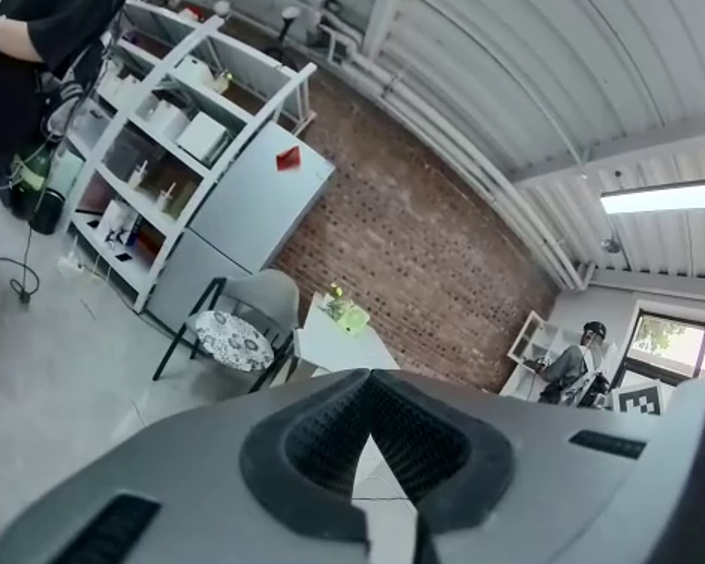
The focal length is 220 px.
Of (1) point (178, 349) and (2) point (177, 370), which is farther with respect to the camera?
(1) point (178, 349)

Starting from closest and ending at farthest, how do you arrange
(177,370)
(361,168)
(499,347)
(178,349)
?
1. (177,370)
2. (178,349)
3. (361,168)
4. (499,347)

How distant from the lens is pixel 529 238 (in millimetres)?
2261

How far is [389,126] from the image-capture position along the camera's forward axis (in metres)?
1.937

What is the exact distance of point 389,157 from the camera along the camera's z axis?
1.983 metres

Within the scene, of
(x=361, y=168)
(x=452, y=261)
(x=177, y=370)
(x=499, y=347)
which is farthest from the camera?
(x=499, y=347)

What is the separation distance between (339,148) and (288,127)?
505 mm

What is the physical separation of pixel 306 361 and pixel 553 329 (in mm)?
3267

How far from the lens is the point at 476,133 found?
1853 millimetres

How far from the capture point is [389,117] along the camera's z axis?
1922mm

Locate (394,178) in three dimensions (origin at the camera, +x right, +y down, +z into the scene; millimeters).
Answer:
(400, -997, 2021)

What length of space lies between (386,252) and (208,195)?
5.040ft

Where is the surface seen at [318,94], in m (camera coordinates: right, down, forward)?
(-0.364, -1.806, 1.772)

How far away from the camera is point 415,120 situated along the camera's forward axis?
5.636 feet

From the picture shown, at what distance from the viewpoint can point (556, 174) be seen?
1421mm

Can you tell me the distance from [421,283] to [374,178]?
1.132 m

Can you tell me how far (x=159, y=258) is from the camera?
1.191 m

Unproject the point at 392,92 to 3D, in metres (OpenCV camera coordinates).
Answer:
(0.346, -1.714, 1.616)

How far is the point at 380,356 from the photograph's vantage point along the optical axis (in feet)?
4.185

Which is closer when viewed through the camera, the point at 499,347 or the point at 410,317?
the point at 410,317

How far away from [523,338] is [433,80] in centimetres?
316.9

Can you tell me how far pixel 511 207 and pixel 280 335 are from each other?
2.601 meters

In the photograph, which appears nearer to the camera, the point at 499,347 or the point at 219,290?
the point at 219,290
